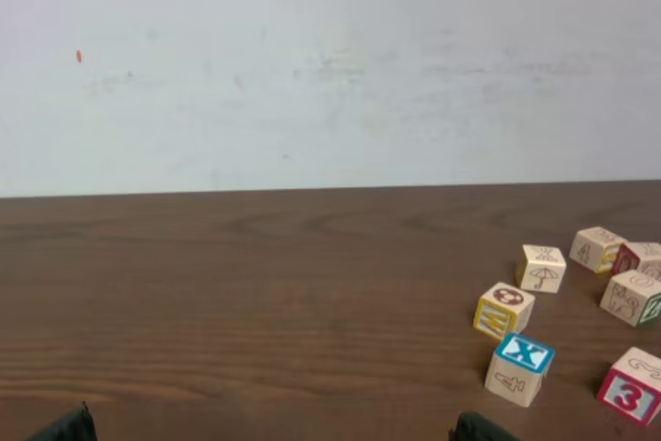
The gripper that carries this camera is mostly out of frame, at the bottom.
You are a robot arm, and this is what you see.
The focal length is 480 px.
Q1. Need to know: does aligning with the wooden block at (503, 307) require a leftward move of the jaws?
A1. no

Q2. Need depth of the wooden block at (503, 307) from the camera.
A2. around 34.5 centimetres

